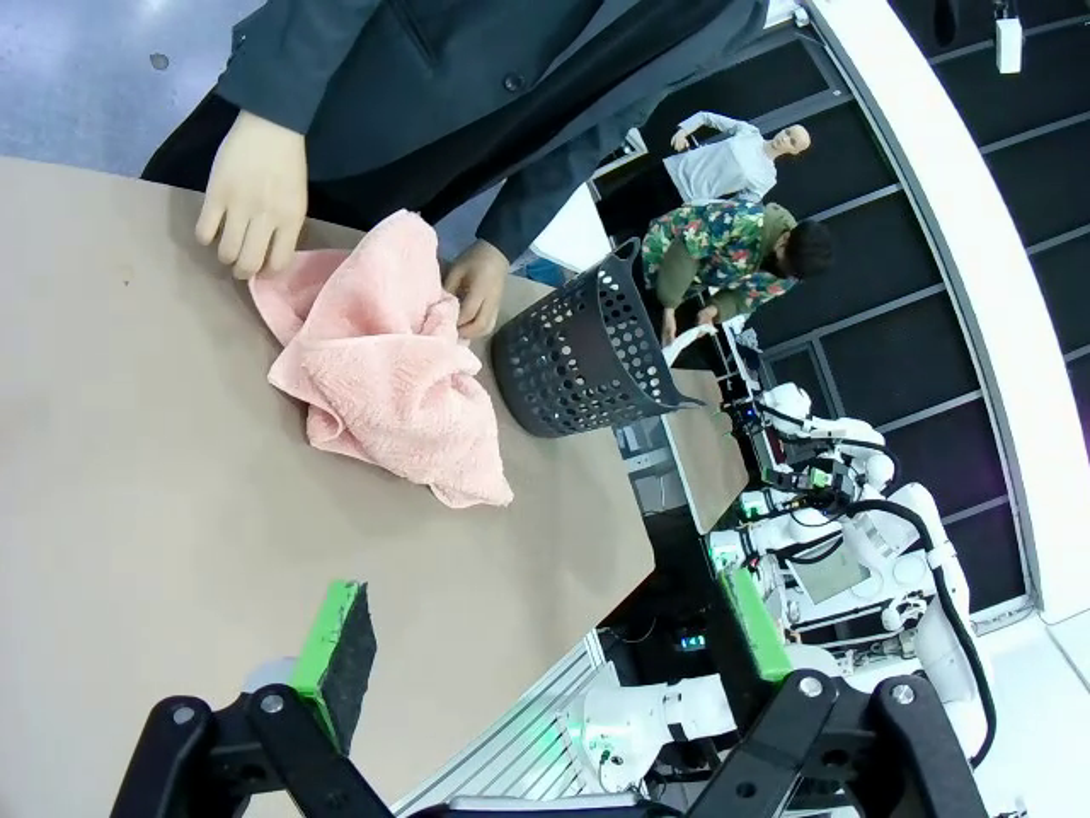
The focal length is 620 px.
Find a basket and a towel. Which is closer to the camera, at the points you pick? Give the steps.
Basket: pixel (576, 362), depth ≈ 80.8 cm
Towel: pixel (365, 319), depth ≈ 55.7 cm
Compare the depths: 55.7 < 80.8
Closer: towel
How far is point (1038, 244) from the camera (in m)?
3.495
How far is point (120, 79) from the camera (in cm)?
129.5
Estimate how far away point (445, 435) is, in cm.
59.7
